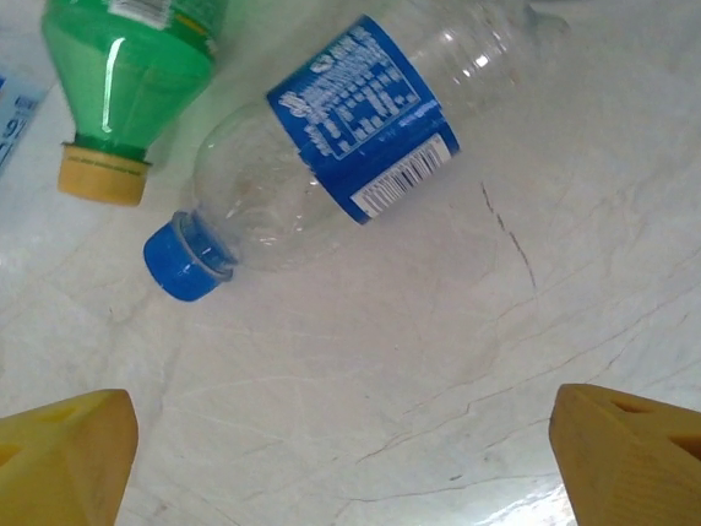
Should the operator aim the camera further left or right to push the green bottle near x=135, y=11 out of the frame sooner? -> right
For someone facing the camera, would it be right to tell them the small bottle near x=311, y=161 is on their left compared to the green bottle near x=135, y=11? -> yes
